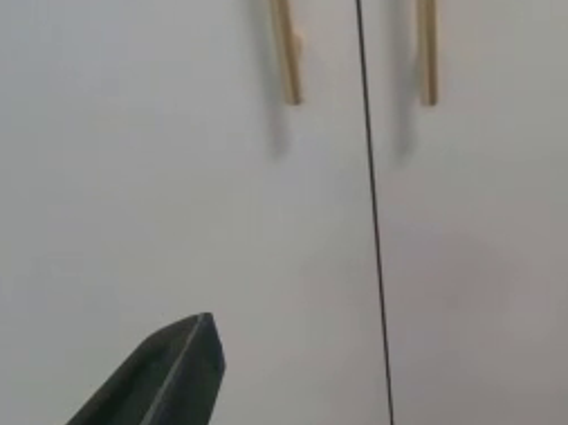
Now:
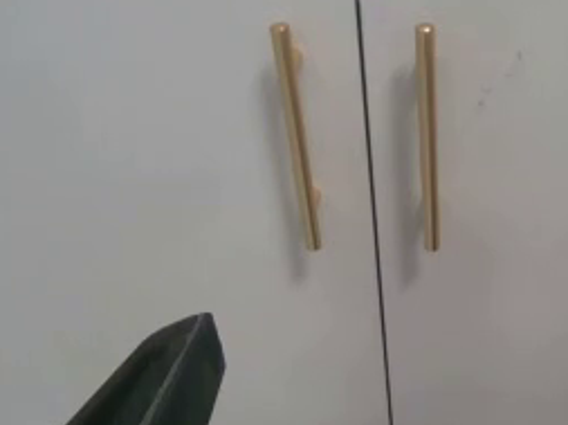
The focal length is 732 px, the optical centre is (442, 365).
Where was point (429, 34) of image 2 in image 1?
out of view
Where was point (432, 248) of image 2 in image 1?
[430, 103]
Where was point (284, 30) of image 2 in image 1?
out of view
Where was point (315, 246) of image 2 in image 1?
[296, 101]
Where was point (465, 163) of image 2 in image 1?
[467, 2]
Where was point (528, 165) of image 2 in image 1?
[539, 5]
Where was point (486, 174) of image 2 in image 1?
[490, 16]
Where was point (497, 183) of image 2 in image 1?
[503, 28]
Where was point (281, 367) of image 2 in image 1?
[262, 265]
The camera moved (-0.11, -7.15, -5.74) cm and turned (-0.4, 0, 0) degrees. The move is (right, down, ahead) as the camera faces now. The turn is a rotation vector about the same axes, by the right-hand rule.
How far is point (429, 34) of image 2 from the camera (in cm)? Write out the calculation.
Same point in image 1: out of view, so can't triangulate
Depth ~ 37.4 cm
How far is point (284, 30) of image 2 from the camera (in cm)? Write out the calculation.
Same point in image 1: out of view, so can't triangulate
Depth ~ 37.9 cm
